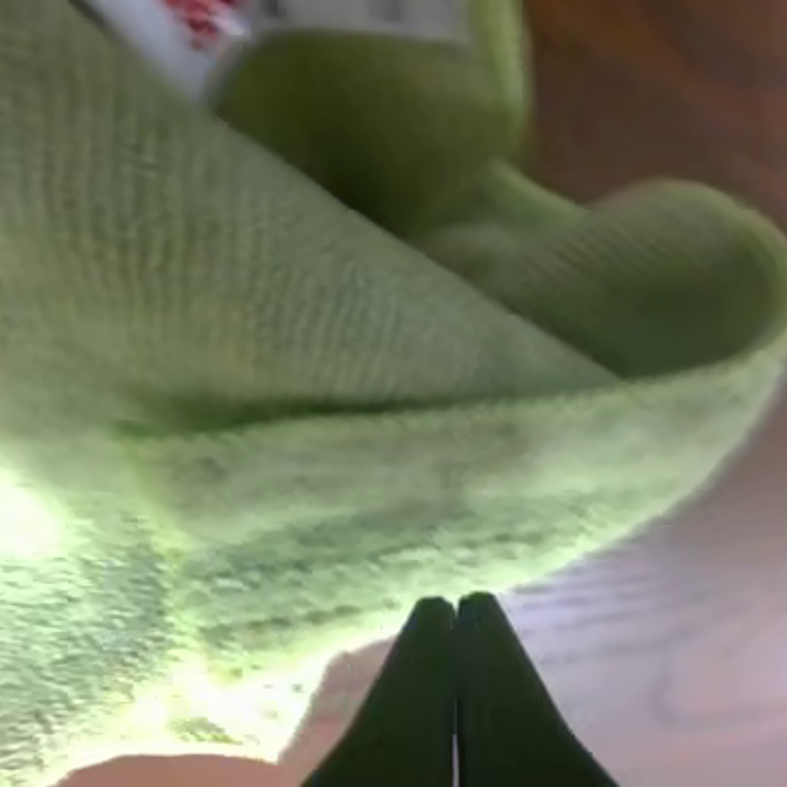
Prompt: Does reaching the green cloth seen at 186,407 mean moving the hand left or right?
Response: Should be left.

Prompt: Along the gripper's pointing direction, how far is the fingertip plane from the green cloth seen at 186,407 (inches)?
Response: Estimated 0.5 inches.

